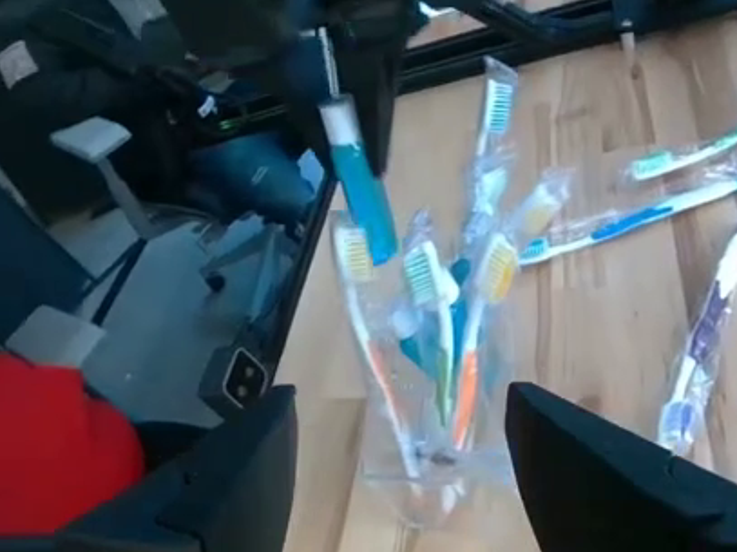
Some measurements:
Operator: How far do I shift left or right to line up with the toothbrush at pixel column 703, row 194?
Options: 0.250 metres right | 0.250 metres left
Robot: 0.250 metres right
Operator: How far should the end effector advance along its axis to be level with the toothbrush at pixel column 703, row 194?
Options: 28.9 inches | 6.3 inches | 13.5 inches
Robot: 13.5 inches
